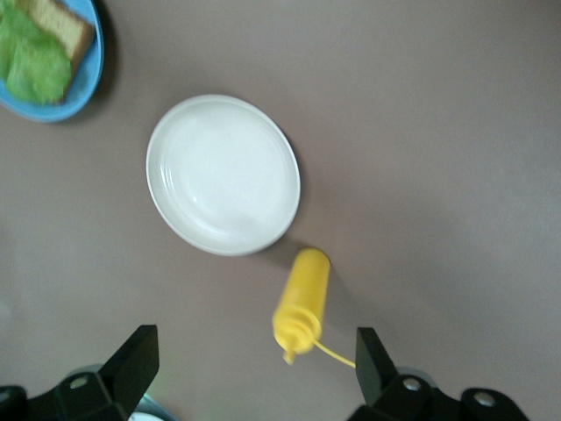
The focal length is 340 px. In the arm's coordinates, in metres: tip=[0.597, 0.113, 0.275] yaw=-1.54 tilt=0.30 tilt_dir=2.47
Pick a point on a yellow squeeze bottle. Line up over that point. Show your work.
Yellow squeeze bottle: at (302, 299)
Spot straight below the gripper: (314, 185)
Offset right in the image ≈ 0.000 m
Offset up in the image ≈ -0.090 m
Image right, in the arm's axes = (cos(yaw), sin(yaw)) = (cos(-1.54), sin(-1.54)) = (0.031, -1.000)
Image up, in the arm's axes = (-sin(yaw), cos(yaw)) = (1.000, 0.031)
Move = offset right * image right + offset up * image up = 0.000 * (0.031, -1.000) + (-0.090) * (1.000, 0.031) = (-0.090, -0.003) m
Goal = tip + move = (0.597, 0.113) + (-0.090, -0.003) = (0.507, 0.110) m
Distance to move = sqrt((-0.090)^2 + (-0.003)^2) = 0.090 m
Lined up before moving (within 0.02 m)? 0.090 >= 0.02, so no
